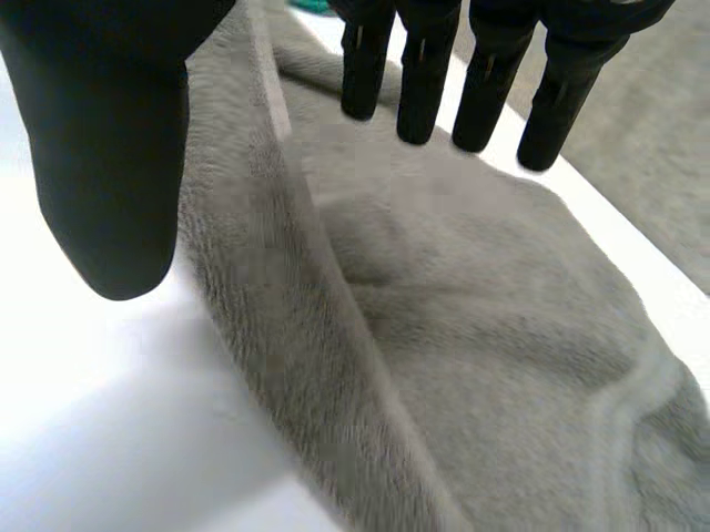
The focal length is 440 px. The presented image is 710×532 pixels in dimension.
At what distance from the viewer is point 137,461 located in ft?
0.443

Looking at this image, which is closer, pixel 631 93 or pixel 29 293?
pixel 29 293

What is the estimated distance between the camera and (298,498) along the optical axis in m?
0.146

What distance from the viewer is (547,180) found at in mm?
539

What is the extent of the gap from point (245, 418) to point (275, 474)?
2.2 cm

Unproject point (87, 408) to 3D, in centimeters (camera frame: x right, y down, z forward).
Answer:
(-8.3, 4.6, 13.7)

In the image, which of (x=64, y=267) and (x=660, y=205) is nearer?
(x=64, y=267)

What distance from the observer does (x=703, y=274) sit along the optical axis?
0.542 m

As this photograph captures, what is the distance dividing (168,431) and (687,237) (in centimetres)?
63.9

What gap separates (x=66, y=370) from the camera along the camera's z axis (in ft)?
0.459

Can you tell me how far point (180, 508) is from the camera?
0.436ft

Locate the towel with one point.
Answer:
(466,334)

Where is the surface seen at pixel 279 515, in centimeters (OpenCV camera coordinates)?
(-2.4, 8.3, 14.2)

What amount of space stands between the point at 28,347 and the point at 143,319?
3.5cm

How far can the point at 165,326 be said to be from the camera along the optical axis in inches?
6.32

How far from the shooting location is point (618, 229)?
549 millimetres

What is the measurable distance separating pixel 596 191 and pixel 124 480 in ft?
2.115

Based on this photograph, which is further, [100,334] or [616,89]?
[616,89]
